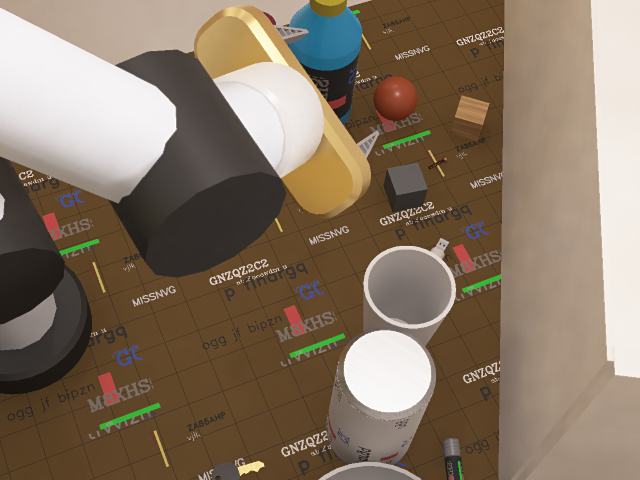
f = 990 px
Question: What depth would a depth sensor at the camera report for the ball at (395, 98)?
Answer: 87.4 centimetres

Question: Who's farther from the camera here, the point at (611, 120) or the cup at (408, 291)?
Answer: the cup at (408, 291)

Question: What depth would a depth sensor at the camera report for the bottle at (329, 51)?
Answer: 80.1 centimetres

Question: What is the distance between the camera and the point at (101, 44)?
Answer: 214.0 centimetres

